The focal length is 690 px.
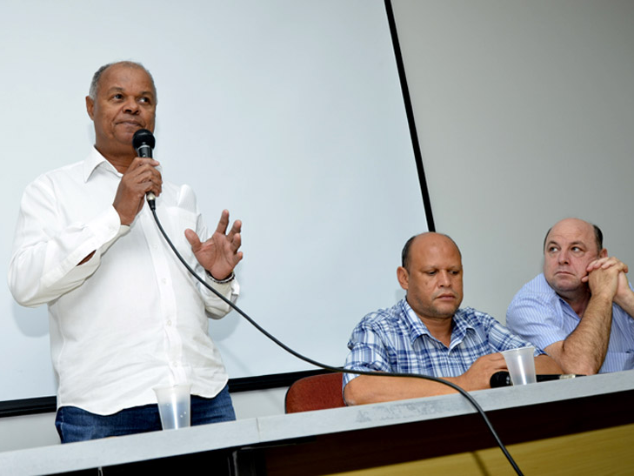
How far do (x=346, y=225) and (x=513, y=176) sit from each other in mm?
892

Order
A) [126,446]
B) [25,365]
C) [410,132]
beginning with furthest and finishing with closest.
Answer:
[410,132] > [25,365] > [126,446]

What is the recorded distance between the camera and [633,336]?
2314 millimetres

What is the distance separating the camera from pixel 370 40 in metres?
2.81

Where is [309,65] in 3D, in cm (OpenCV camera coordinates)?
(-3, -66, 263)

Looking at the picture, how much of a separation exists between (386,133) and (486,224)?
1.88ft

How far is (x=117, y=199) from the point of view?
4.77 ft

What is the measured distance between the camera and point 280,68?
8.44ft

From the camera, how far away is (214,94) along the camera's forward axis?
2426 millimetres

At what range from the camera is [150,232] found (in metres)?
1.68

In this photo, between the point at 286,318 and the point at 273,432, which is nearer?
the point at 273,432

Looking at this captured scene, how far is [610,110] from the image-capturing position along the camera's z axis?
329 centimetres

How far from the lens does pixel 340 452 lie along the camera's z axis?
98cm

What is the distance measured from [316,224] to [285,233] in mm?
130

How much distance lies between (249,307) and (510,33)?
6.03 ft

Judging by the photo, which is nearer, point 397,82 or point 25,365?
point 25,365

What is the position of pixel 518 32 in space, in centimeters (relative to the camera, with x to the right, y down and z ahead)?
(93, -95, 320)

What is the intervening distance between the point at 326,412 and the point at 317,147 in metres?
1.72

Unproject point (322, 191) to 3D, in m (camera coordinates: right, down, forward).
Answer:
(0.02, -0.17, 2.53)

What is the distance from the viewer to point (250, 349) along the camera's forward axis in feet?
7.38

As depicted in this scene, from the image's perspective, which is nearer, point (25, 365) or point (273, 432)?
point (273, 432)

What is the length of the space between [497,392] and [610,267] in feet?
4.41

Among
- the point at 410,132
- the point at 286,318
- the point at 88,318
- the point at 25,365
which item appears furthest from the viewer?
the point at 410,132
